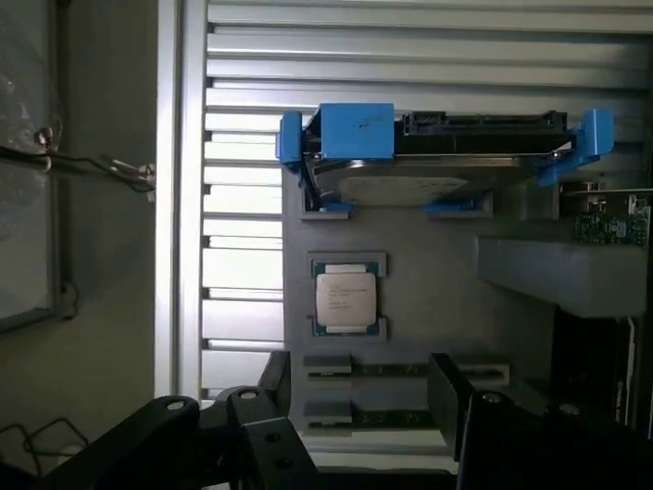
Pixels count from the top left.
Am I right that pixel 130,118 is closer to the camera than pixel 159,36, or not? Answer yes or no.

no

Compared with pixel 104,398, is pixel 592,99 closer to the camera? Answer yes or no.

yes

I want to know how far pixel 104,398 is from pixel 130,118. Measure in millimetres. Tell me briefly.

The straight-line distance between pixel 104,398 and pixel 130,118 is 802 millimeters.

